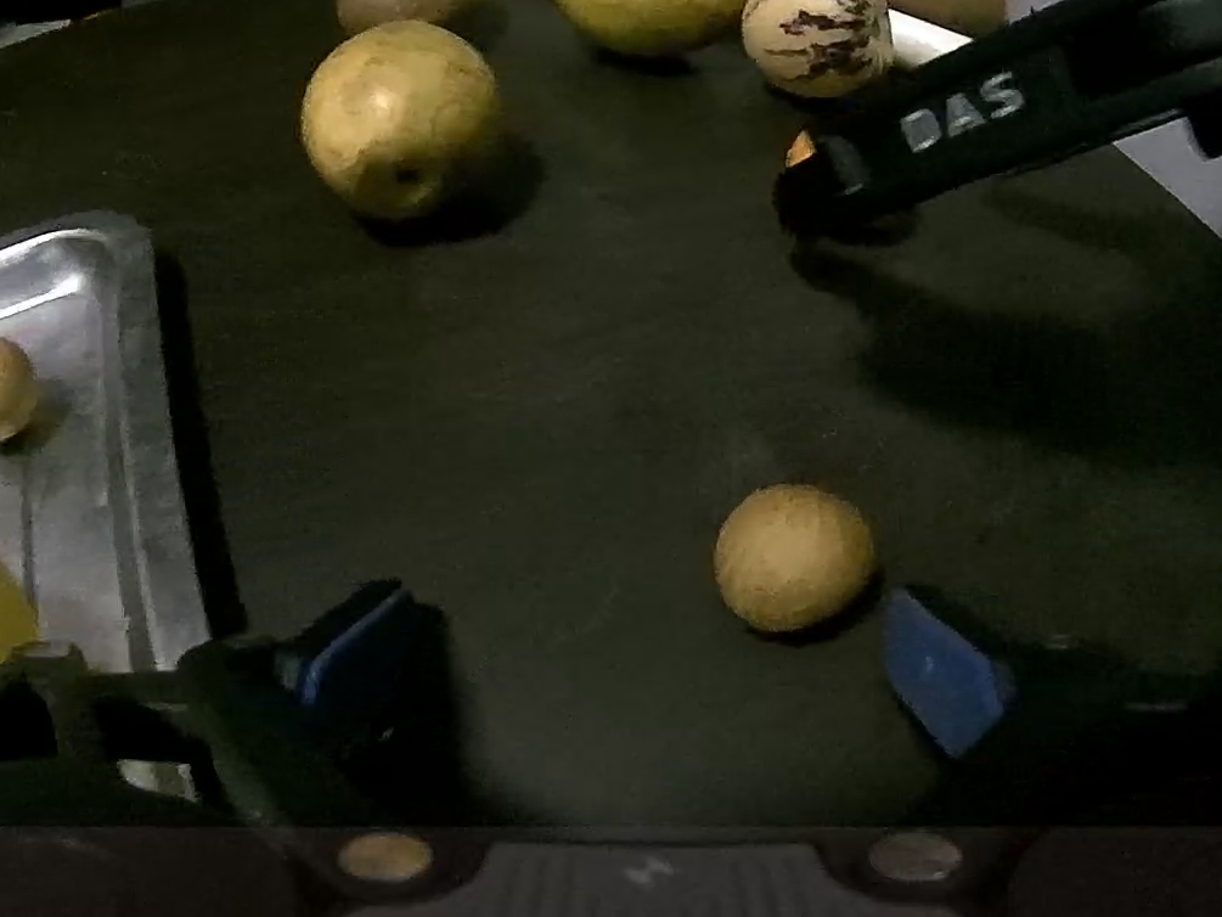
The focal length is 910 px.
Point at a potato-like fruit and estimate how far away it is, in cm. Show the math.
Position in the image: (794, 551)
Edges: (720, 587), (864, 521)
Apparent span = √((864 - 720)² + (587 - 521)²) = 158 px
True span ≈ 2.8 cm
Depth = focal length × true span / apparent span = 910 × 2.8 / 158 = 16.1 cm
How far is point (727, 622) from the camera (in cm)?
16.6
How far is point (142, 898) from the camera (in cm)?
5.0
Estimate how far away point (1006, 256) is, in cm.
25.1
